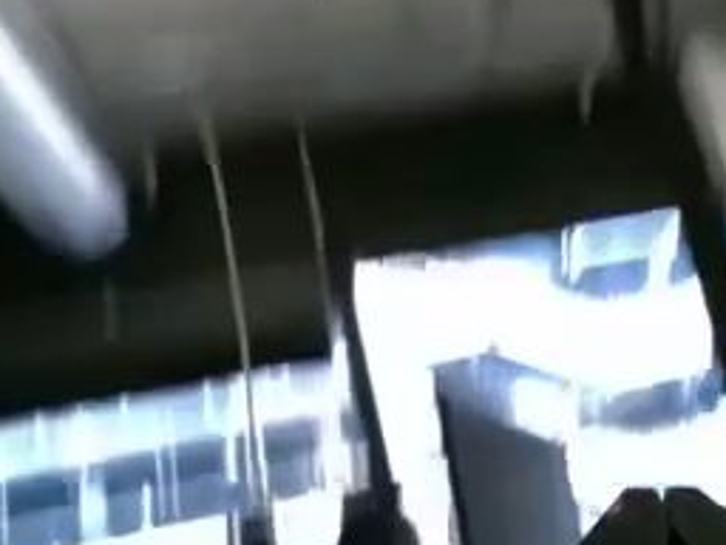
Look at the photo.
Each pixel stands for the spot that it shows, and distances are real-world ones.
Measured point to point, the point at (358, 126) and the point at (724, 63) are 1061 mm apart.
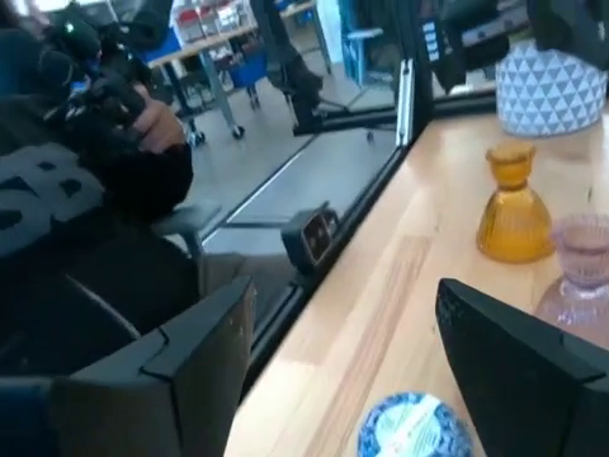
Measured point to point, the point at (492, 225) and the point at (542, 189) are 121 mm apart.
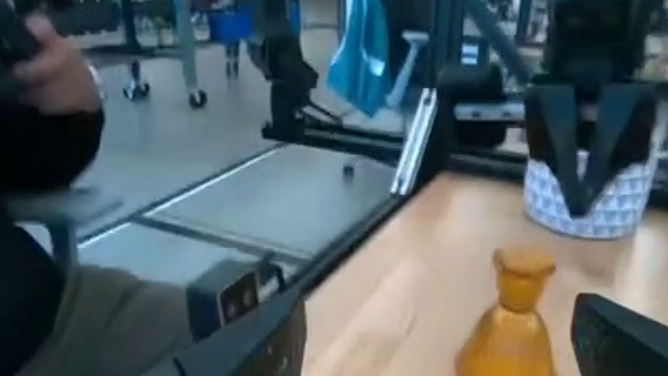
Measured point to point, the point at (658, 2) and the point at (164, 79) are 5363 mm apart.
